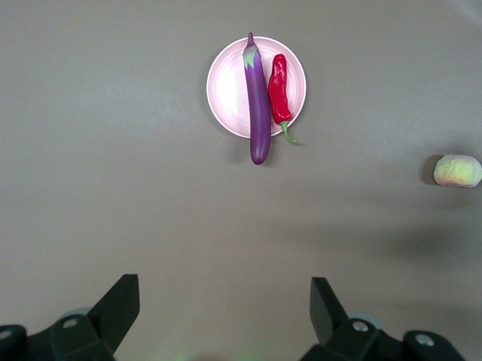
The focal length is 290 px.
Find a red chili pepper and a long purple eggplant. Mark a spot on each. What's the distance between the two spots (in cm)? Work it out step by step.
Red chili pepper: pixel (276, 86), depth: about 56.0 cm
Long purple eggplant: pixel (260, 109), depth: about 55.5 cm
Difference across the image: about 5.5 cm
Depth difference = 56.0 - 55.5 = 0.5 cm
Total distance = sqrt(difference across the image^2 + depth difference^2) = sqrt(5.5^2 + 0.5^2) = 5.5 cm
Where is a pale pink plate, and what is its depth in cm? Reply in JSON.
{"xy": [227, 89], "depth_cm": 60.0}
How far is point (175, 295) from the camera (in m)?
0.670
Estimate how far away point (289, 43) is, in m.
0.594
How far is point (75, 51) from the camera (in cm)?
60.1
